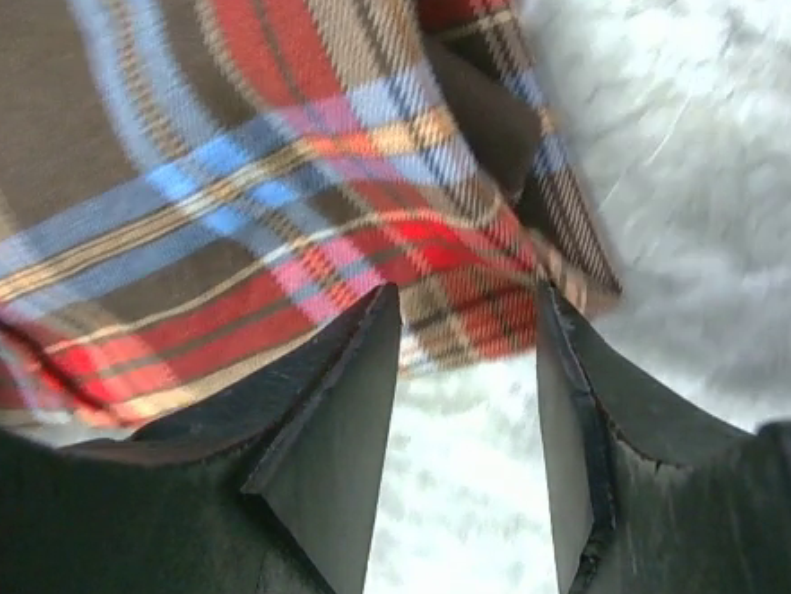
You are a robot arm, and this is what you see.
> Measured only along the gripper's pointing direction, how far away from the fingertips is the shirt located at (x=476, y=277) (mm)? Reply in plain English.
6 mm or so.
